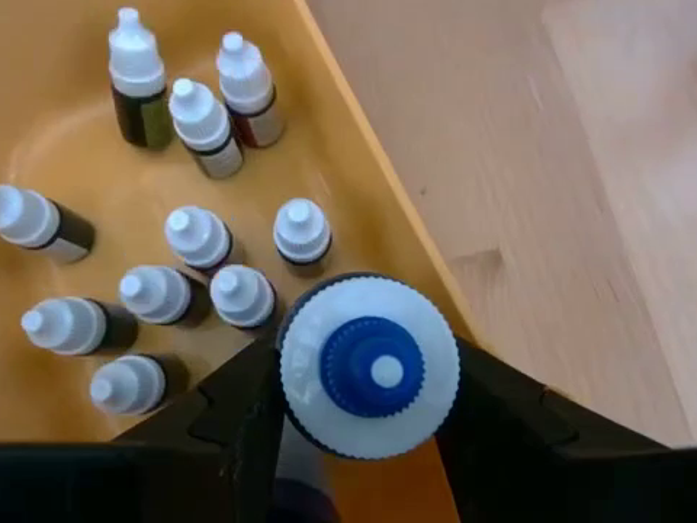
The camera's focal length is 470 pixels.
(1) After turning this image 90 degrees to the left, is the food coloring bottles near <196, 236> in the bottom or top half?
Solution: bottom
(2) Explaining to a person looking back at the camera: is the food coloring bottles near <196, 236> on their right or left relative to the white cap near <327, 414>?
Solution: right
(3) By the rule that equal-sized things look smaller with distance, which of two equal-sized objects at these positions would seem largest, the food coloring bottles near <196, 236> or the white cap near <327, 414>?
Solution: the white cap
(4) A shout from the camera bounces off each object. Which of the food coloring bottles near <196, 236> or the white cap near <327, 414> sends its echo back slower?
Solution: the food coloring bottles
